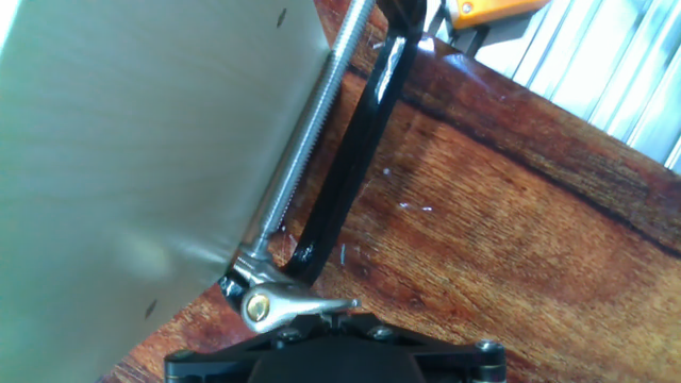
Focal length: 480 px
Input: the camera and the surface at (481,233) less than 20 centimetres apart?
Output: No.
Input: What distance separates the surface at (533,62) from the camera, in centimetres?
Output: 43.2 centimetres.
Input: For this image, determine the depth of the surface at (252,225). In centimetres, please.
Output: 32.8 centimetres.
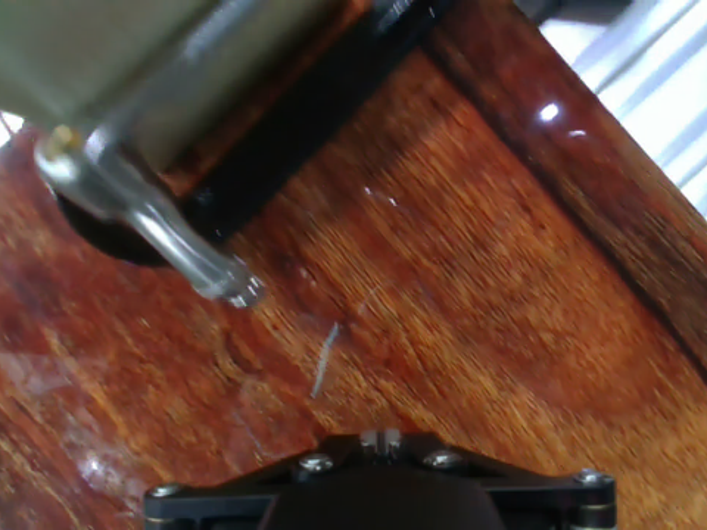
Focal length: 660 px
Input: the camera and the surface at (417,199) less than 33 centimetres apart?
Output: No.
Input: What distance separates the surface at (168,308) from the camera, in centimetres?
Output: 42.9 centimetres.
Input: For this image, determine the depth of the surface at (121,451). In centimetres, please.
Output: 42.9 centimetres.
